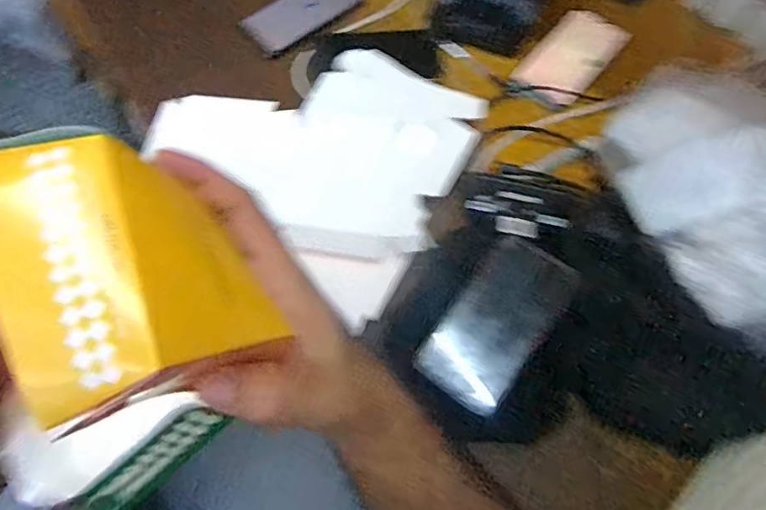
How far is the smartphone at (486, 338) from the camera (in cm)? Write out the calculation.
Opposite edges: (551, 254), (449, 398)
Real size across the view ≈ 16.9 cm
Size in pixels = √((551 − 449)² + (398 − 254)²) = 176 px
Focal length ≈ 530 px
Distance from the camera = focal length × real size ÷ size in pixels = 530 × 16.9 ÷ 176 = 50.9 cm
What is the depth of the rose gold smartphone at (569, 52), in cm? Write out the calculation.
Opposite edges: (602, 17), (536, 94)
Real size across the view ≈ 13.1 cm
Size in pixels = √((602 − 536)² + (94 − 17)²) = 101 px
Distance from the camera = focal length × real size ÷ size in pixels = 530 × 13.1 ÷ 101 = 68.7 cm
